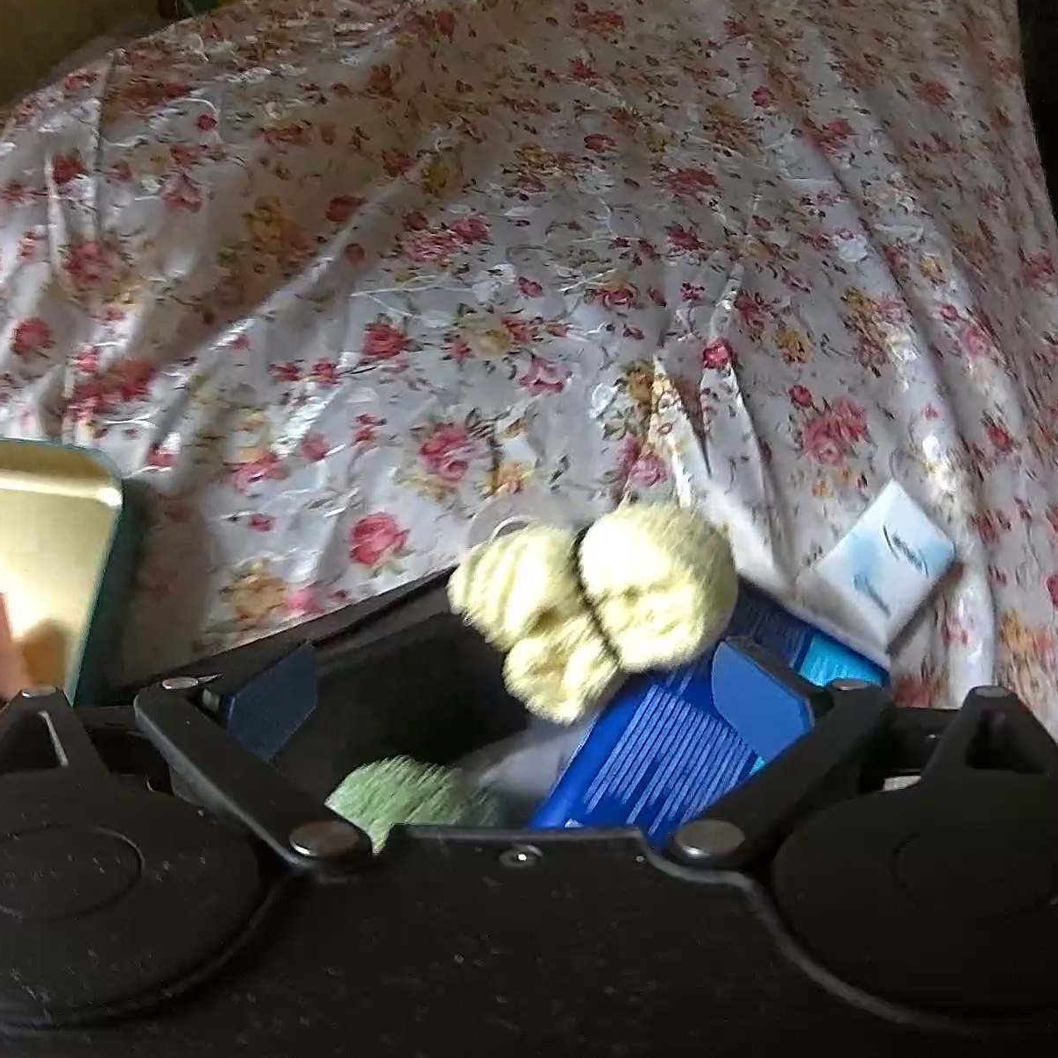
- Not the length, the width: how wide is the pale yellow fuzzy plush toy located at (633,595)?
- 5.3 cm
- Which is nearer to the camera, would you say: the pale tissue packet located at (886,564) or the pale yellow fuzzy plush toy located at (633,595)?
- the pale yellow fuzzy plush toy
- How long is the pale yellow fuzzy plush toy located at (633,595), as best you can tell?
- 8.1 cm
